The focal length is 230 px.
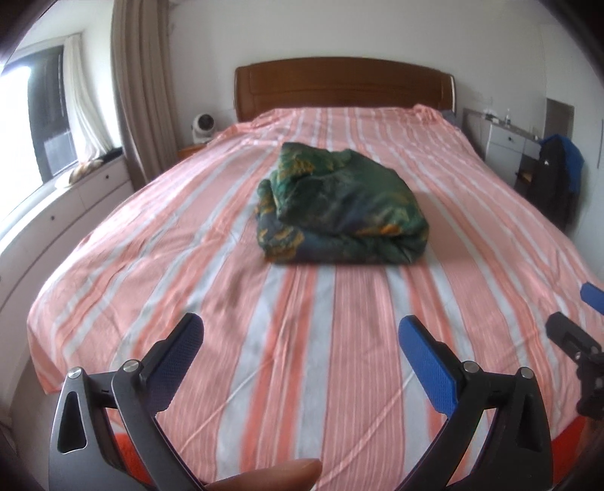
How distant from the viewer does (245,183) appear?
25.98 inches

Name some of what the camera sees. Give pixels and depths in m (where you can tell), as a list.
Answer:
- bed [211,286]: 0.339 m
- wooden headboard [343,87]: 1.505 m
- green patterned garment [339,211]: 0.365 m
- white cabinet [504,152]
- small fan [204,126]: 1.727 m
- dark jacket [558,181]

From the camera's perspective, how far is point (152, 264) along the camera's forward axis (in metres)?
0.39

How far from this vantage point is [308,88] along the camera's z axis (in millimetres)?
1545

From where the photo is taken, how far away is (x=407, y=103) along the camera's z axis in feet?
4.84

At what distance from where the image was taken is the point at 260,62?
1.46 meters

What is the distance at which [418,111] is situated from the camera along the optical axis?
1434mm

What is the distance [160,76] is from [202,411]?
235.6 cm

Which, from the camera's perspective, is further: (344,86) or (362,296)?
(344,86)

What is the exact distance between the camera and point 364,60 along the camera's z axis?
4.480 ft

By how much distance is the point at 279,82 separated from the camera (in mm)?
1536

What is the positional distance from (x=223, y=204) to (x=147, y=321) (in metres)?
0.36

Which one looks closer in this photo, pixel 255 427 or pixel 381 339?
pixel 255 427

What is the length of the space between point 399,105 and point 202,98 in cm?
173.7

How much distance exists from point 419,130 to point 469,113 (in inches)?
33.13

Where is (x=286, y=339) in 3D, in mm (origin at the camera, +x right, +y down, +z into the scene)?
(-16, 106, 269)

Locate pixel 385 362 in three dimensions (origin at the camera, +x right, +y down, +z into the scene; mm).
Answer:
(100, 128, 235)

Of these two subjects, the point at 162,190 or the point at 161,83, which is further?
the point at 161,83
